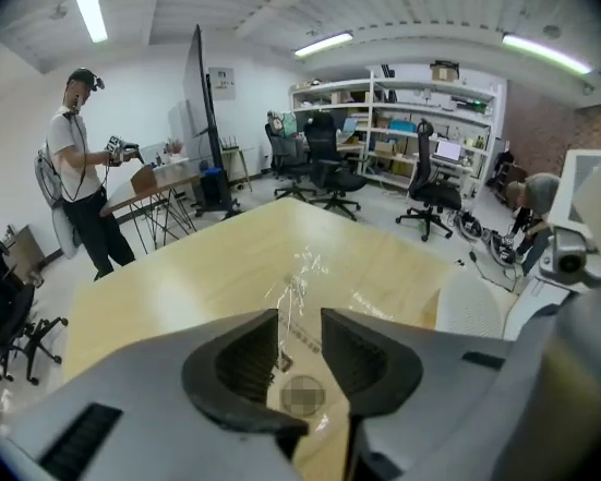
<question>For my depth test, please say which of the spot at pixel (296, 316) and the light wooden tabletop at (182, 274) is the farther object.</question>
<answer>the light wooden tabletop at (182, 274)</answer>
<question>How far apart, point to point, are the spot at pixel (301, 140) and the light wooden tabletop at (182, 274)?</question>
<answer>251cm</answer>
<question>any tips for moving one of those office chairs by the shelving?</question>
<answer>Push it slowly by the backrest so it rolls on its casters without tipping.</answer>
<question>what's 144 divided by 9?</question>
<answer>16</answer>
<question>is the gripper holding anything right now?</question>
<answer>No, the jaws are open and there's nothing gripped between them.</answer>
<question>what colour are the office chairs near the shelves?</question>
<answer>The office chairs near the shelves are black.</answer>
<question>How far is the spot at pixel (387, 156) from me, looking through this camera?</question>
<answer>244cm</answer>
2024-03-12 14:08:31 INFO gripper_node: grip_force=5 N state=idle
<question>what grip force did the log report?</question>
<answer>The log reported a grip force of 5 N.</answer>
